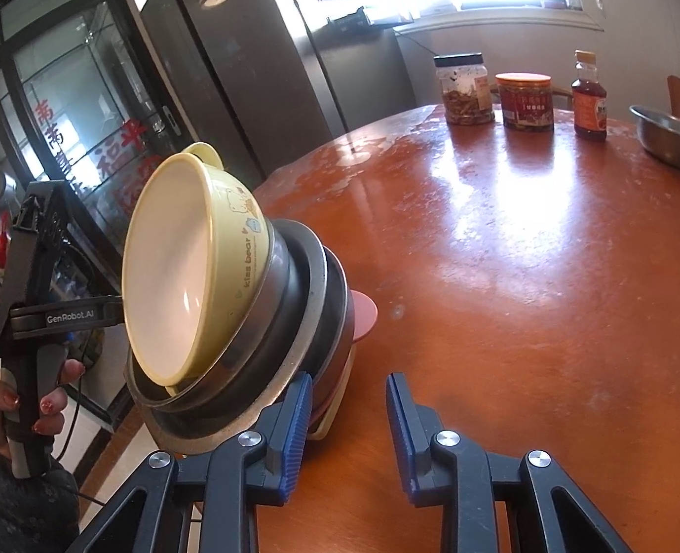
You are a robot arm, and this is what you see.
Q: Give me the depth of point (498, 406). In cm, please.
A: 13.8 centimetres.
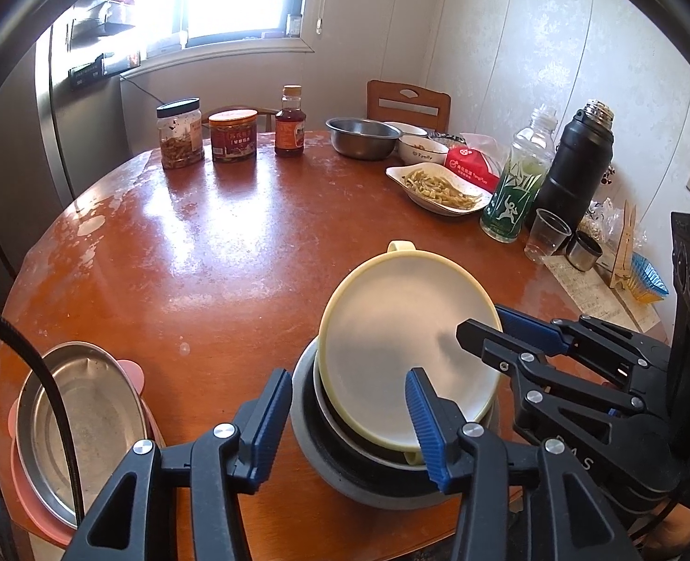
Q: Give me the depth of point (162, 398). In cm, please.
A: 18.5 centimetres.
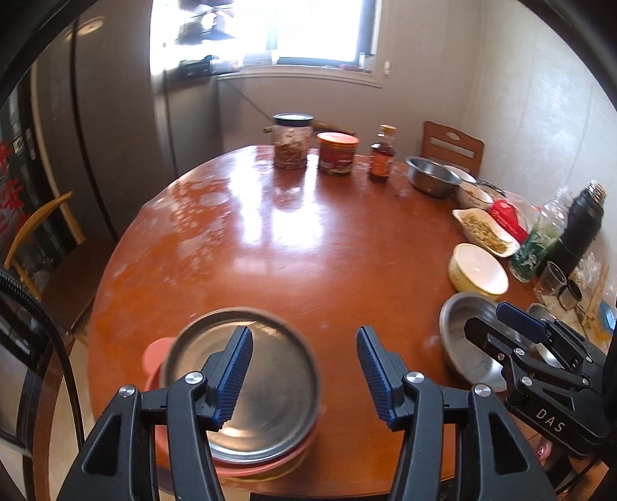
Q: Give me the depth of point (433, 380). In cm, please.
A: 22.4 centimetres.
